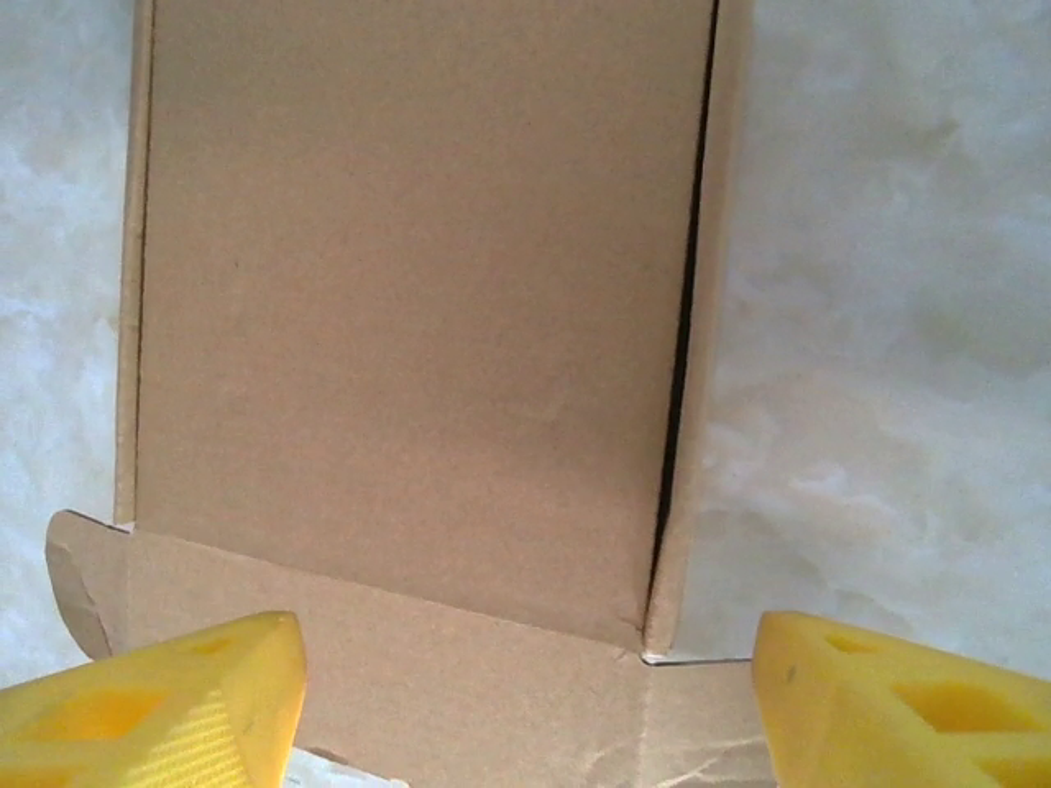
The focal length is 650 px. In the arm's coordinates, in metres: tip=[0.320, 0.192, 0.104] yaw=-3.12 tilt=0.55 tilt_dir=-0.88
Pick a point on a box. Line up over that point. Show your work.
Box: at (424, 222)
Going straight down, the gripper lands at: (603, 564)
Error right in the image ≈ -0.039 m
Error up in the image ≈ 0.073 m
Image right, in the arm's axes = (cos(yaw), sin(yaw)) = (cos(-3.12), sin(-3.12)) = (-1.000, -0.022)
Image up, in the arm's axes = (-sin(yaw), cos(yaw)) = (0.022, -1.000)
Move = error right × image right + error up × image up = -0.039 × (-1.000, -0.022) + 0.073 × (0.022, -1.000) = (0.041, -0.072) m
Target = tip + move = (0.320, 0.192) + (0.041, -0.072) = (0.361, 0.120) m
Distance to move = √(0.041² + (-0.072)²) = 0.083 m
Lined up before the move (within 0.02 m)? 0.083 ≥ 0.02, so no
